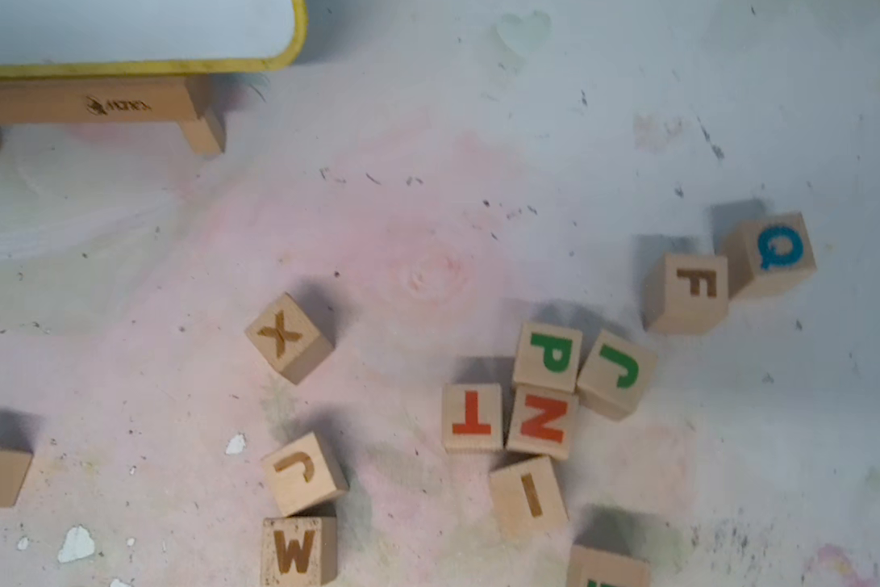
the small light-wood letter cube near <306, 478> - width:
34 millimeters.
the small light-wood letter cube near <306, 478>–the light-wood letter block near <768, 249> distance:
250 millimeters.
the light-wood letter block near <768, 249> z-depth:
268 millimeters.
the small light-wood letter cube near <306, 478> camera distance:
266 millimeters.
